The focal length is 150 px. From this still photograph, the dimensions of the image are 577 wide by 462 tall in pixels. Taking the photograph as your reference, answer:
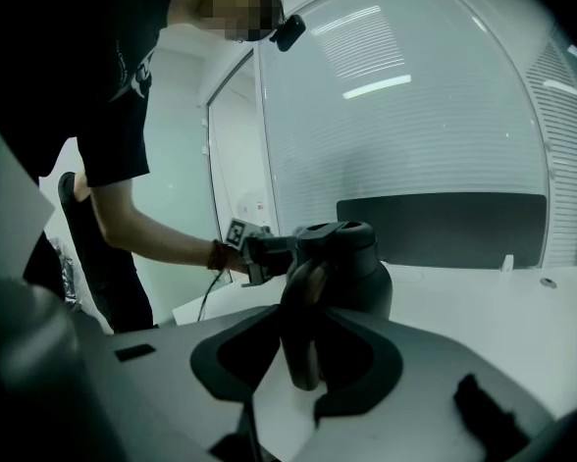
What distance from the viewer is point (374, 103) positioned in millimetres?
396

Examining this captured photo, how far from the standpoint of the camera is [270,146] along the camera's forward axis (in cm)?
76.2

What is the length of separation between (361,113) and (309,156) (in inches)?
11.09

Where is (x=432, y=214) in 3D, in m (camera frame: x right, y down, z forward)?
(0.445, -0.054, 0.346)

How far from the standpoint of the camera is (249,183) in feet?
6.103

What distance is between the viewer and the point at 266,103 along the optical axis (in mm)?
709

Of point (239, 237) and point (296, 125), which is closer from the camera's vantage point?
point (239, 237)

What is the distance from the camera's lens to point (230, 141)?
1.612 meters

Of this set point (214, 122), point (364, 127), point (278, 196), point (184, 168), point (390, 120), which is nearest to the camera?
point (390, 120)

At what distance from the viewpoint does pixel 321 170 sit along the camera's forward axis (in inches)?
23.83

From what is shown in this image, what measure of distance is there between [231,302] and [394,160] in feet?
2.369

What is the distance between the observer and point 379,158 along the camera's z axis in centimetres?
44.5

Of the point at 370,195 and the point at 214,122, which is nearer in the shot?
the point at 370,195

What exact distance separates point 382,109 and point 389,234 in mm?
460

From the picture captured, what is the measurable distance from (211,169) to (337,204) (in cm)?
134.5

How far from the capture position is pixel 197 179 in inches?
50.18

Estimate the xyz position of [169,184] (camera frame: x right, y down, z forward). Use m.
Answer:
(-1.071, -0.413, 1.110)

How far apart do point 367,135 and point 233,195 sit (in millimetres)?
1609

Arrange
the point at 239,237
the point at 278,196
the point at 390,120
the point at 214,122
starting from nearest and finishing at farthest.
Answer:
the point at 239,237, the point at 390,120, the point at 278,196, the point at 214,122

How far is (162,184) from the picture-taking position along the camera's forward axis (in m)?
1.070

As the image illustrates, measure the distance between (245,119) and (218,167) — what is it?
0.811 metres

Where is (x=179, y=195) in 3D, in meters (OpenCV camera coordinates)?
(-1.003, -0.324, 1.181)

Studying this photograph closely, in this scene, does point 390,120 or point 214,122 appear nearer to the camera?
point 390,120
